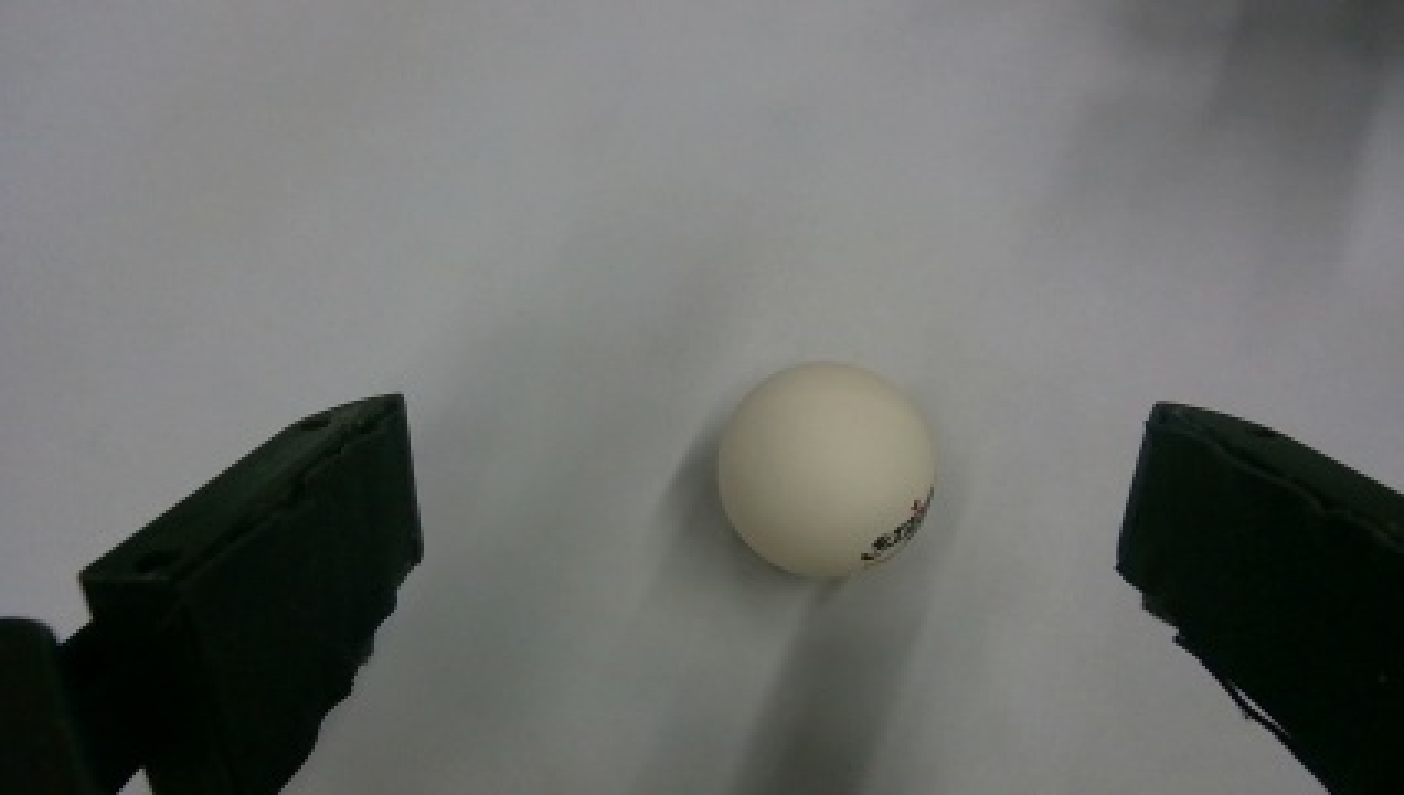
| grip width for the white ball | 3.8 centimeters |
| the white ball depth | 11.9 centimeters |
